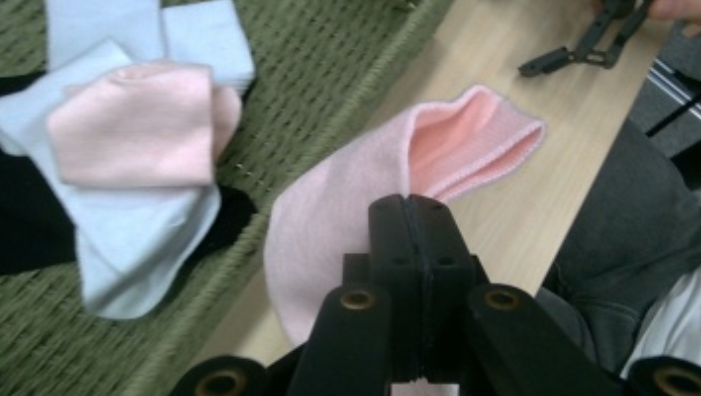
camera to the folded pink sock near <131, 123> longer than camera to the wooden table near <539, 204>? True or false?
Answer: False.
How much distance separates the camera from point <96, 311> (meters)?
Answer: Approx. 0.232 meters.
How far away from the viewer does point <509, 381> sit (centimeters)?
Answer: Approx. 5.5 centimeters.
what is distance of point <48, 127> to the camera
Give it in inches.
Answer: Approx. 8.7 inches.
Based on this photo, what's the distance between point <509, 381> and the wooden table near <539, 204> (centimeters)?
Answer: Approx. 31.9 centimeters.
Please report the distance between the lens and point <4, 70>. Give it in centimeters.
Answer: Approx. 27.9 centimeters.
